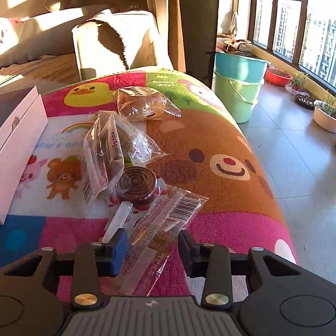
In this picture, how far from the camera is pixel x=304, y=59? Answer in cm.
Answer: 217.4 cm
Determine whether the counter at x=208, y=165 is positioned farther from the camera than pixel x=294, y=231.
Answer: No
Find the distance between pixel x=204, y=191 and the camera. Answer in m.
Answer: 0.216 m
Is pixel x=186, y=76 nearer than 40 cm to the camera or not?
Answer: No
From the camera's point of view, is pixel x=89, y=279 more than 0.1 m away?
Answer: No
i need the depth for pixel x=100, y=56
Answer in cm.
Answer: 60.9 cm
